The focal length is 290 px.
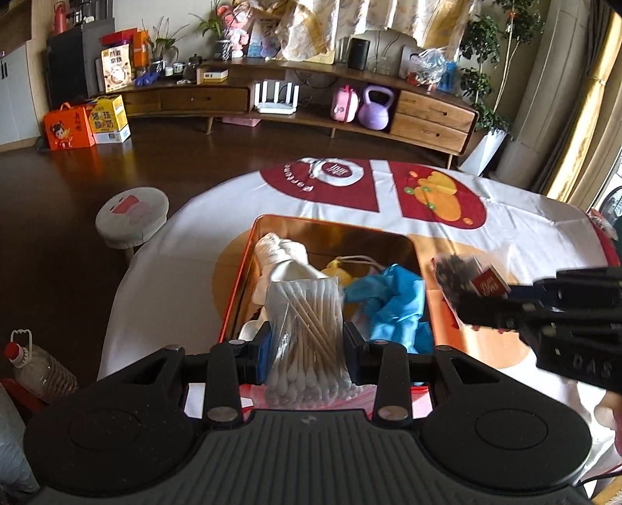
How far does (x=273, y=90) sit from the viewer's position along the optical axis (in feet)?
5.240

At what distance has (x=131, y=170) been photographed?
4.471 feet

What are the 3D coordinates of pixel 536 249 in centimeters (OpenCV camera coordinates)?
(47.9, -2.0, 47.3)

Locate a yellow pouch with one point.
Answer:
(336, 270)

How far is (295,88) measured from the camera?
1.580m

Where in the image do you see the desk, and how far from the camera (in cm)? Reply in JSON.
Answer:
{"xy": [187, 272], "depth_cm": 33.3}

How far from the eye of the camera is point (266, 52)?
1.493 metres

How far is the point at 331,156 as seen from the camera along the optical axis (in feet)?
5.328

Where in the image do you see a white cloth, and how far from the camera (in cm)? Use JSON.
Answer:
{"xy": [278, 256], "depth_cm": 29.0}

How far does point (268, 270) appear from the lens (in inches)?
10.97

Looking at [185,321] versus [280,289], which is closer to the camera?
[280,289]

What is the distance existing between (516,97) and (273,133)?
1727mm

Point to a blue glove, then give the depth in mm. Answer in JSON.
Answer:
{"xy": [393, 307], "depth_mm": 247}

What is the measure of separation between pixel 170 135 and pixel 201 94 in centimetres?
36.3

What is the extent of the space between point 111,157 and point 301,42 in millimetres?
1373

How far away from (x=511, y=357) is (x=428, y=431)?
1.169ft

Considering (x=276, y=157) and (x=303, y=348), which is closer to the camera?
(x=303, y=348)

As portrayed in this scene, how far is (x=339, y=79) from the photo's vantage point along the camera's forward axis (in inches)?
61.99

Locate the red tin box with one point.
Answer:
(249,280)

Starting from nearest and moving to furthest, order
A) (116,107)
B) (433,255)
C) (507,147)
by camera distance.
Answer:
(433,255) → (116,107) → (507,147)

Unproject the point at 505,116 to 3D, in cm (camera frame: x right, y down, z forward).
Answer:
(137.8, -99.5, 150.6)

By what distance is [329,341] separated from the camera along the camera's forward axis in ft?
0.461
